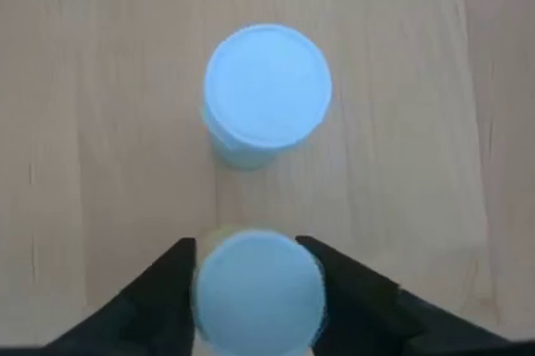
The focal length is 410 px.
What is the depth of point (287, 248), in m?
0.082
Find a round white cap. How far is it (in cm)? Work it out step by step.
Location: (259, 297)
Endpoints: (194, 301), (324, 301)
Span in pixels = 324 - 194 = 130 px
Real span: about 2.6 cm
Depth = focal length * real span / span in pixels = 410 * 2.6 / 130 = 8.2 cm
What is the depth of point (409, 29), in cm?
14.7
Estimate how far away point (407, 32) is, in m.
0.147
